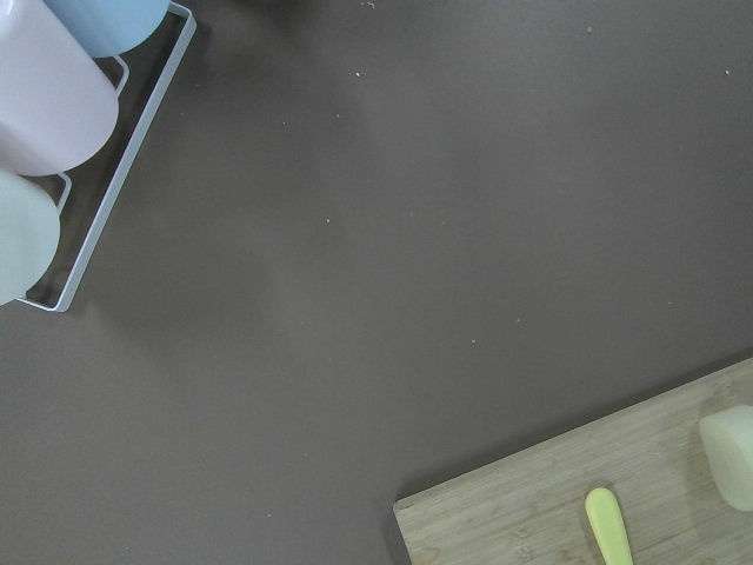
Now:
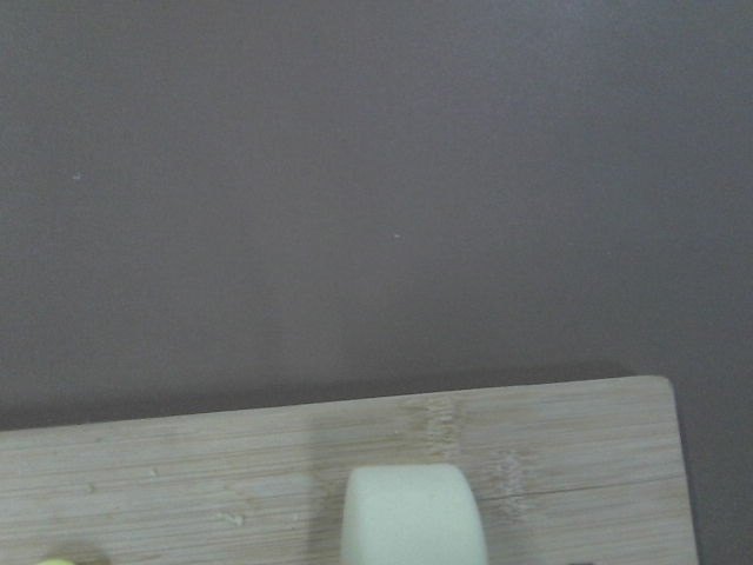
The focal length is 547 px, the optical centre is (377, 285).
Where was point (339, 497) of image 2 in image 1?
[694, 432]
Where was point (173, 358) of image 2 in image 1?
[589, 391]
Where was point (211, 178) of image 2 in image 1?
[575, 299]
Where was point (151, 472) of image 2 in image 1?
[614, 443]
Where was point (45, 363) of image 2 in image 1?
[536, 409]
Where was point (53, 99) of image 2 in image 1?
[491, 283]
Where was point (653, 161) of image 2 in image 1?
out of view
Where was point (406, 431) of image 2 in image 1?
[713, 395]
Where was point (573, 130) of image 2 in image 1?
[737, 218]
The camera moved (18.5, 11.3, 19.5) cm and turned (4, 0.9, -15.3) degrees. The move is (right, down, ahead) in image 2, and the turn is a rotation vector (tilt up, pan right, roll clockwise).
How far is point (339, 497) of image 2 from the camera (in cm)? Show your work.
Same point in image 1: (694, 432)
Lens distortion: small
With the camera's turn undone = (694, 432) rotated by (-4, -0.9, 15.3) degrees = (635, 552)
Disparity in x = 635 - 339 = 296 px
Pixels from centre = 635 - 377 = 258 px
Depth = (focal length × move right - pixels from centre × move ahead) / disparity = (547 × 18.5 - 258 × 19.5) / 296 = (10119.5 - 5031) / 296 = 5088.5 / 296 = 17.2 cm
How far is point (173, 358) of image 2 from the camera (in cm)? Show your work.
Same point in image 1: (589, 391)
Lens distortion: small
With the camera's turn undone = (589, 391) rotated by (-4, -0.9, 15.3) degrees = (542, 482)
Disparity in x = 542 - 173 = 369 px
Pixels from centre = 542 - 377 = 165 px
Depth = (focal length × move right - pixels from centre × move ahead) / disparity = (547 × 18.5 - 165 × 19.5) / 369 = (10119.5 - 3217.5) / 369 = 6902 / 369 = 18.7 cm
